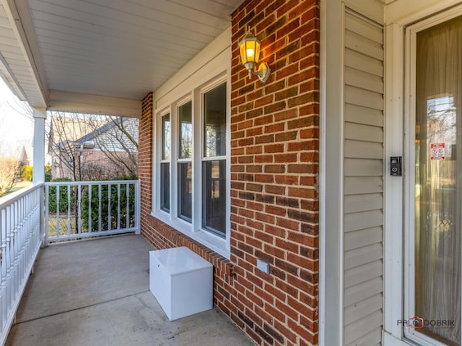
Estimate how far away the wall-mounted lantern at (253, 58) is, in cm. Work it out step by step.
Edges: (245, 33), (264, 82)
Real span ≈ 37.3 cm
Apparent span = sqrt((264 - 245)^2 + (82 - 33)^2) = 53 px
Focal length ≈ 260 px
Distance = focal length * real span / apparent span = 260 * 37.3 / 53 = 183.0 cm
